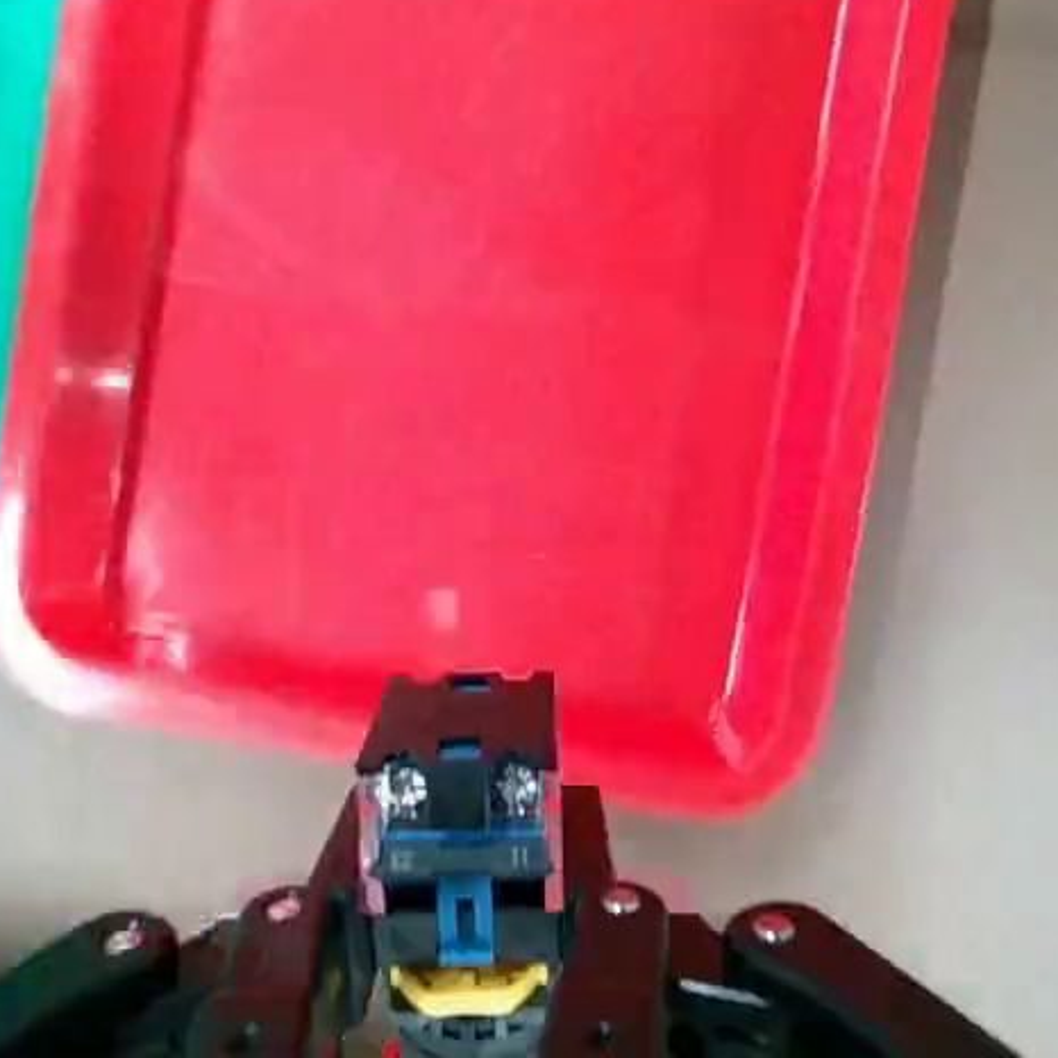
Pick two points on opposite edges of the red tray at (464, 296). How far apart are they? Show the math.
Actual span ≈ 25.8 cm
Edge pixels: (31, 275), (878, 399)
Span in pixels = sqrt((878 - 31)^2 + (399 - 275)^2) = 856 px
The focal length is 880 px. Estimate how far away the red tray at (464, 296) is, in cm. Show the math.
Distance = focal length * actual span / span in pixels = 880 * 25.8 / 856 = 26.5 cm
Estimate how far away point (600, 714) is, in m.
0.29
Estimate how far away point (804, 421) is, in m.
0.27
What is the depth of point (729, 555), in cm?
28.8
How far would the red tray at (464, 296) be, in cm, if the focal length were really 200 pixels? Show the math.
Distance = focal length * actual span / span in pixels = 200 * 25.8 / 856 = 6.0 cm
